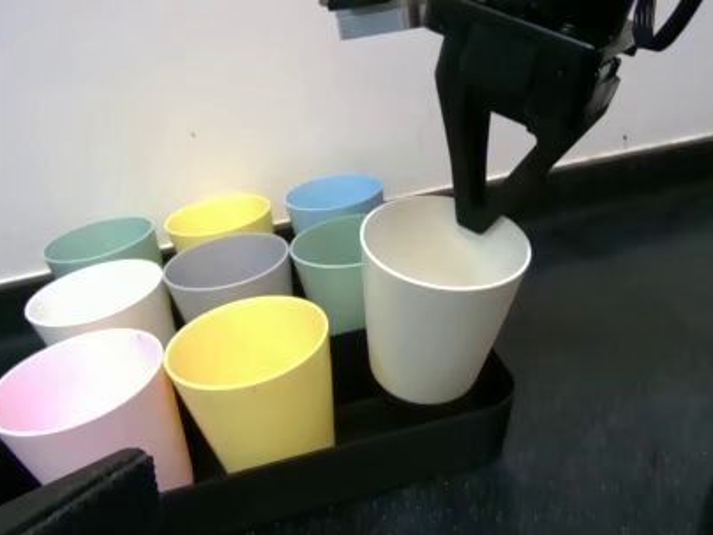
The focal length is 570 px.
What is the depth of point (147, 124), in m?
0.421
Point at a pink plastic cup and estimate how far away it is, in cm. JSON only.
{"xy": [45, 398], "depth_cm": 26.8}
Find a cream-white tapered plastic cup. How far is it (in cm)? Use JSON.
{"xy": [417, 290], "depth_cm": 23.0}
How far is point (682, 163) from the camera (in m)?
0.547
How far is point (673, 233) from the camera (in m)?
0.491
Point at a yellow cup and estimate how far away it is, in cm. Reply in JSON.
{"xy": [256, 398], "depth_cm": 23.6}
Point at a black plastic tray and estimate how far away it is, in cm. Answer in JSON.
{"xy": [405, 442], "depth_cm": 27.0}
